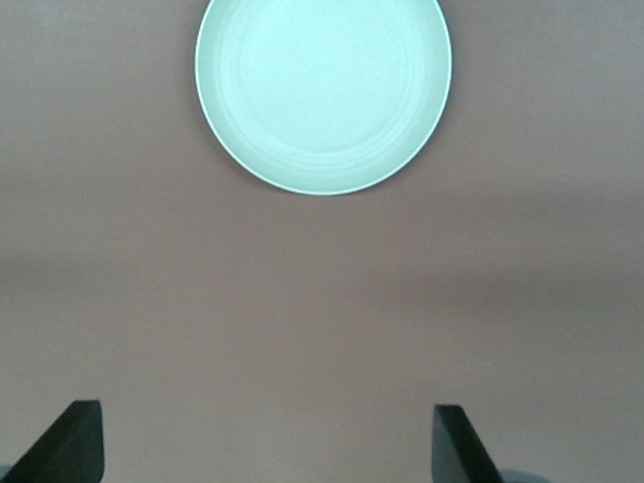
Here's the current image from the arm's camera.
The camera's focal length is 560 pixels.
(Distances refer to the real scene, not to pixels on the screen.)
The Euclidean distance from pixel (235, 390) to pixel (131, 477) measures 166mm.
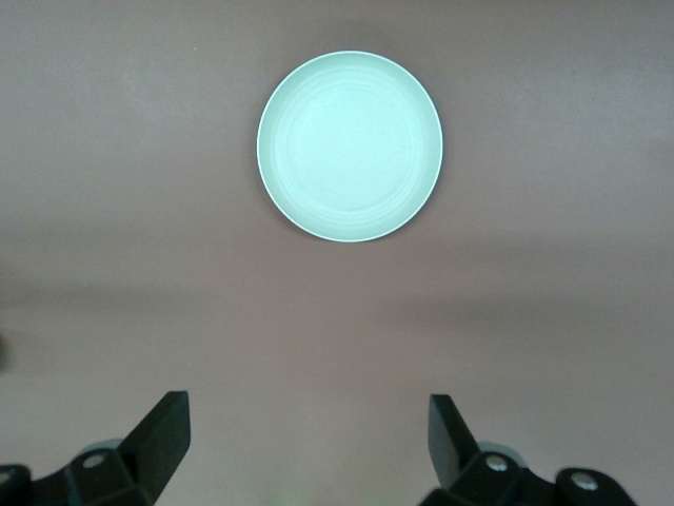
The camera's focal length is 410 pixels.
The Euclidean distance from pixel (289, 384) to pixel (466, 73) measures 482mm.
